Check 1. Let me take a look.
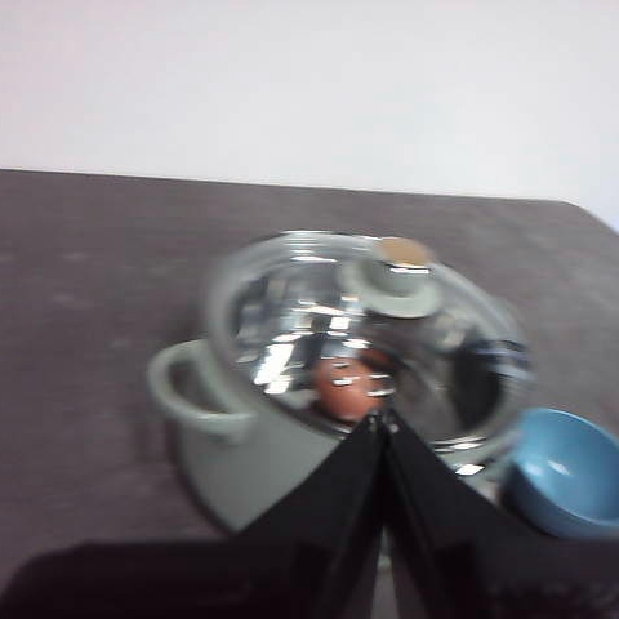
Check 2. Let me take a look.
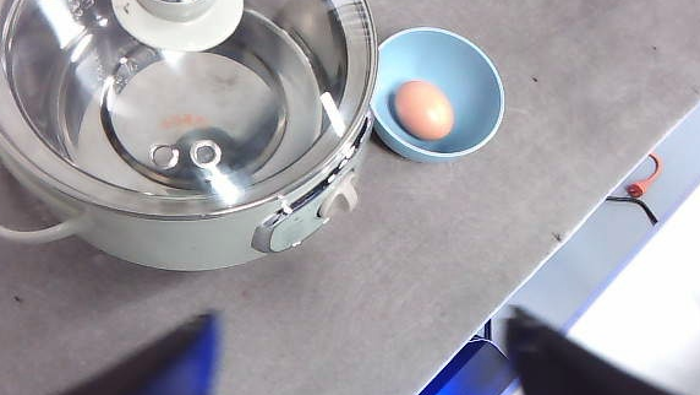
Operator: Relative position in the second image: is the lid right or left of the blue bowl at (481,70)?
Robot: left
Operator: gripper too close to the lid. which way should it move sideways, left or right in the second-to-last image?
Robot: right
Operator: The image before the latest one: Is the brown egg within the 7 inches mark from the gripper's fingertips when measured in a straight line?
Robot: no
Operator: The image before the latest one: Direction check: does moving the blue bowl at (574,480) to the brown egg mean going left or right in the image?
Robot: left
